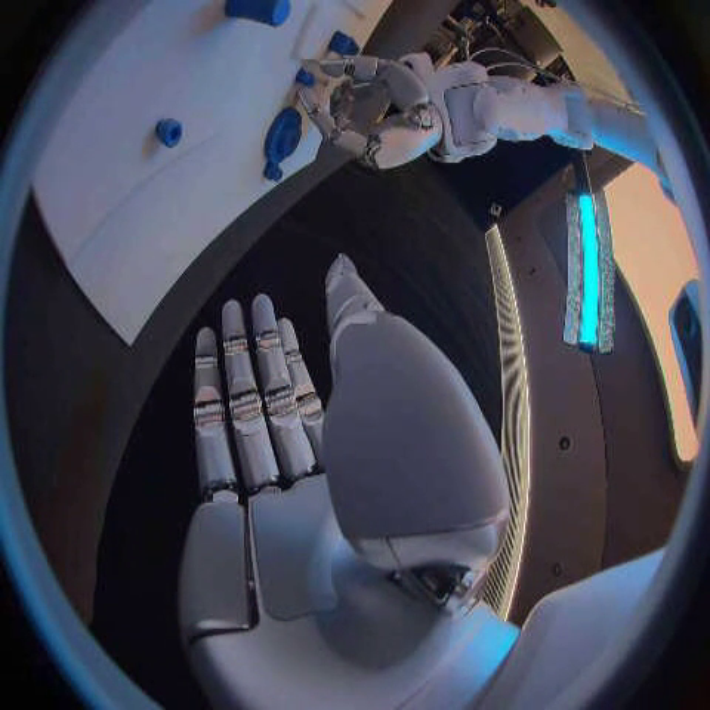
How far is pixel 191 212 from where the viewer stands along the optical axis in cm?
12.9

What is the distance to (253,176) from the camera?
0.615ft

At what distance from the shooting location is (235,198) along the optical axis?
0.18 metres

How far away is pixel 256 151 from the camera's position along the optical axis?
16.1 cm

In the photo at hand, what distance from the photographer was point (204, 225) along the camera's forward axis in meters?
0.16

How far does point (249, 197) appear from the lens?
20.6 centimetres
